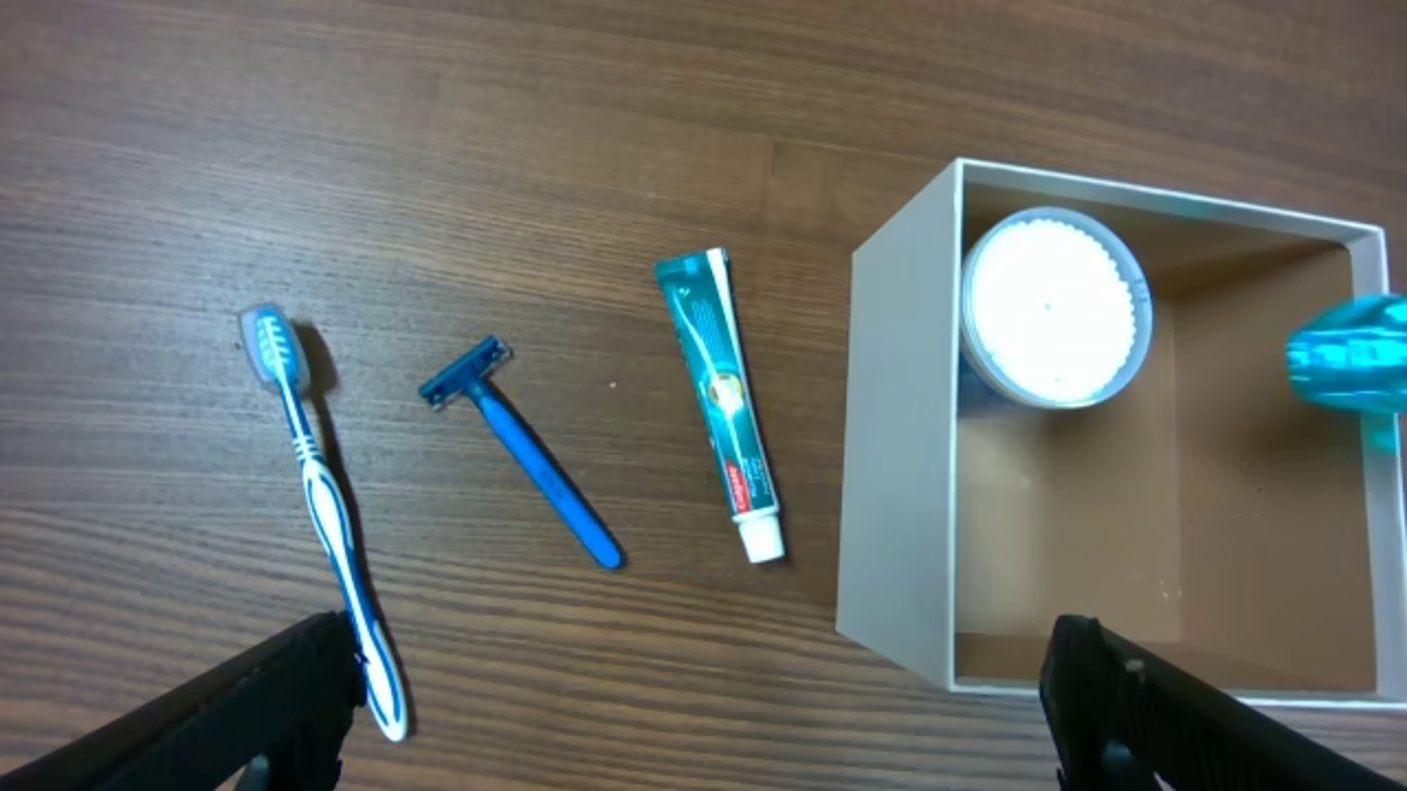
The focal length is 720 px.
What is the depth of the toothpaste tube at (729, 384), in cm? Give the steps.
Real size ≈ 14.3 cm
Opposite edges: (688, 255), (784, 555)
Size in the image = √((784 − 688)² + (555 − 255)²) = 315 px
Depth = focal length × real size / size in the image = 720 × 14.3 / 315 = 32.7 cm
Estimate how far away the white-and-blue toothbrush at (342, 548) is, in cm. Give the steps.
Real size ≈ 18.5 cm
Opposite edges: (259, 305), (406, 735)
Size in the image = √((406 − 259)² + (735 − 305)²) = 454 px
Depth = focal length × real size / size in the image = 720 × 18.5 / 454 = 29.3 cm
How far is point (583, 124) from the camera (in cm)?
34.3
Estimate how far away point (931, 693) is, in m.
0.331
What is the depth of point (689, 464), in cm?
32.8
